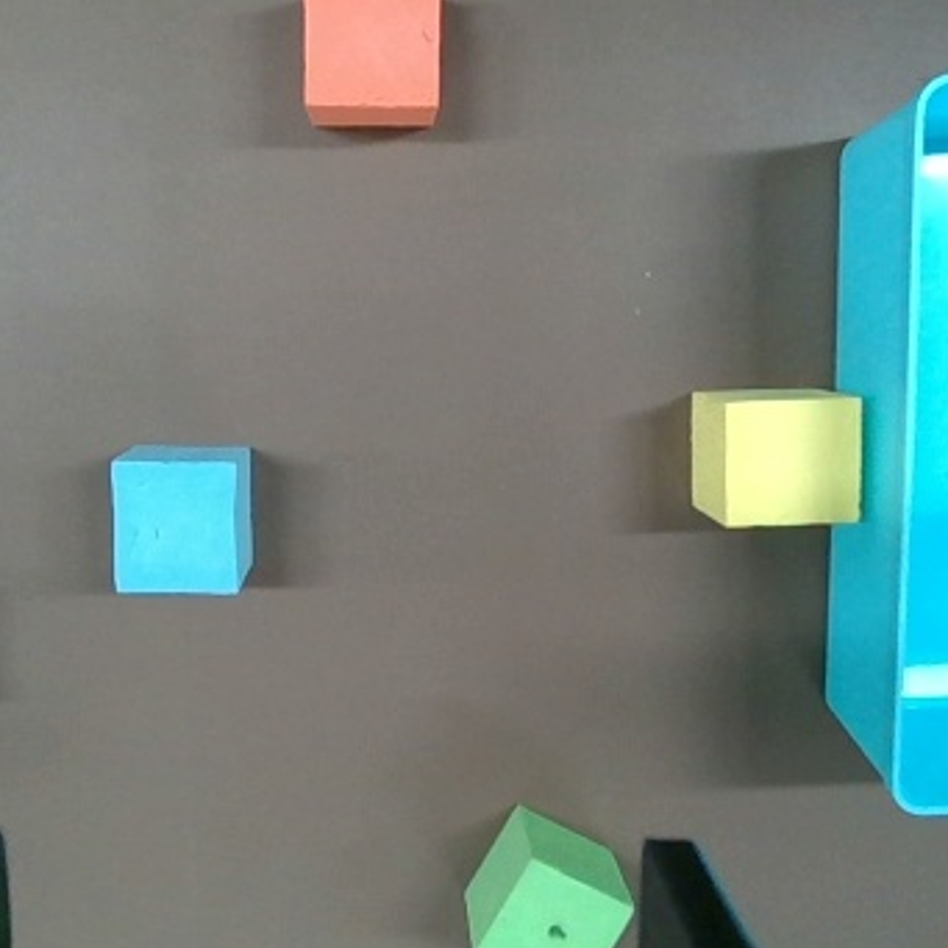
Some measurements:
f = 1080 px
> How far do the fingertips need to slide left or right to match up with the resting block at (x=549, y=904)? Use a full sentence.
The left-right offset of the resting block at (x=549, y=904) with respect to the end effector is 86 millimeters right.
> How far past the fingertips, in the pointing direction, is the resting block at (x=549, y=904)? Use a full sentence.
Counting only the direction the gripper points, the resting block at (x=549, y=904) is ahead of the jaw tips by 346 millimeters.
